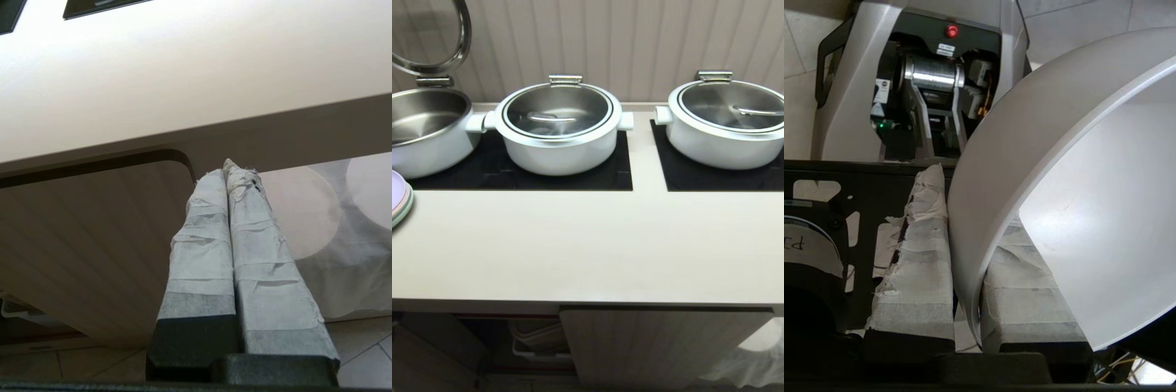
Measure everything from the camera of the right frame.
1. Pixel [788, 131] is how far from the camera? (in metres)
around 1.025 metres
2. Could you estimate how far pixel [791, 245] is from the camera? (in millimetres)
around 196 millimetres
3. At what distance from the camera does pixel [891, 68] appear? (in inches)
around 33.9 inches
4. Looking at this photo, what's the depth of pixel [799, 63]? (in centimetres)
around 94.0 centimetres
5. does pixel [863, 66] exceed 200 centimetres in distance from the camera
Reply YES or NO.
NO
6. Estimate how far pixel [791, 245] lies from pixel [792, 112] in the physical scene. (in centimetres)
around 96.9 centimetres
